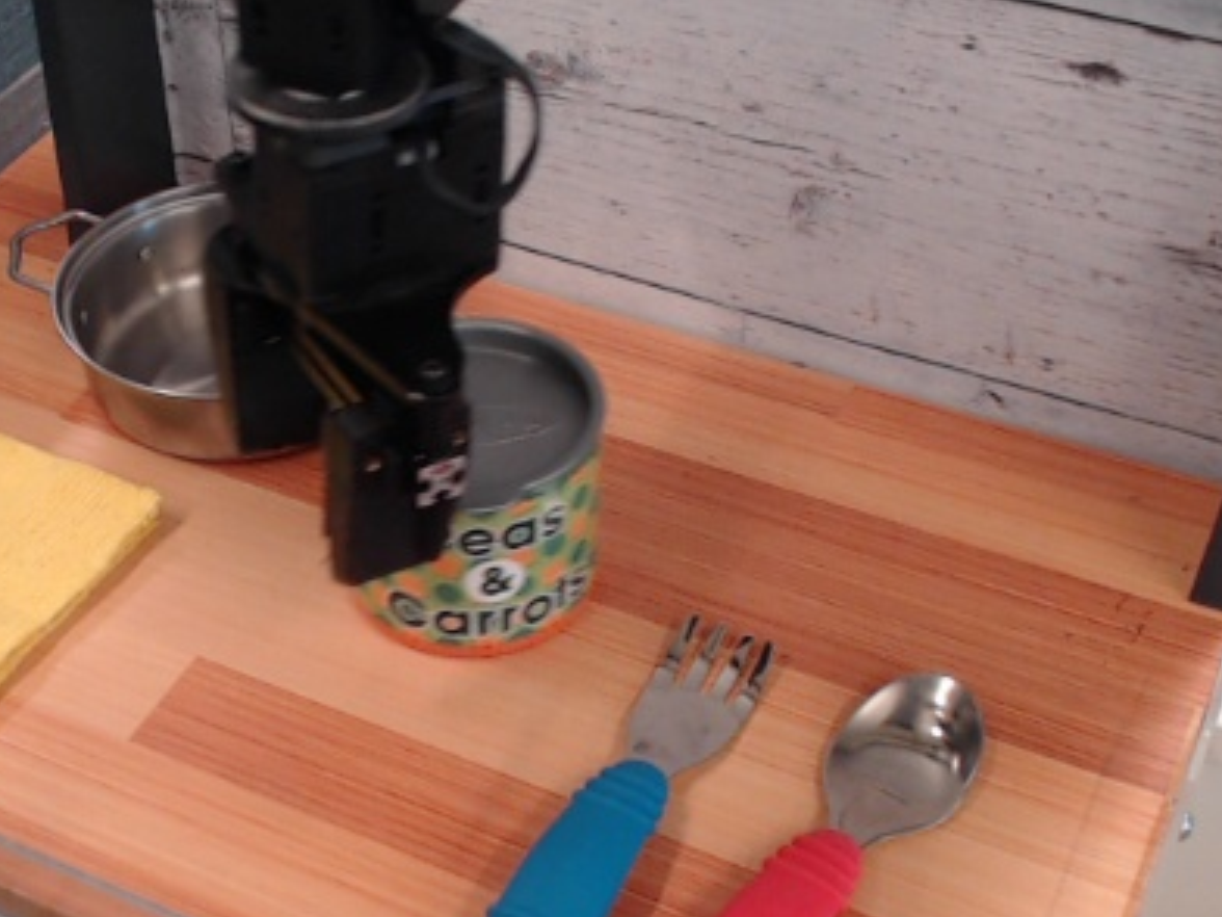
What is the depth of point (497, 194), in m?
0.398
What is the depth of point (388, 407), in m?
0.387
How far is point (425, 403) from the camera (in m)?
0.378
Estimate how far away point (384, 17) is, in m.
0.360
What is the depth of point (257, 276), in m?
0.433
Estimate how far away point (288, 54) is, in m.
0.364
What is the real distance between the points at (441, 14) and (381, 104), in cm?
2.1
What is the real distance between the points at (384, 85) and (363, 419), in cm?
6.6
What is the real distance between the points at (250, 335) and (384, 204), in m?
0.068
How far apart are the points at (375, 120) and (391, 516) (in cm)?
9.0
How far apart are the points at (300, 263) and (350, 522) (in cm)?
5.5
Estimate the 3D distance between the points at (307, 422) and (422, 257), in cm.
7.9
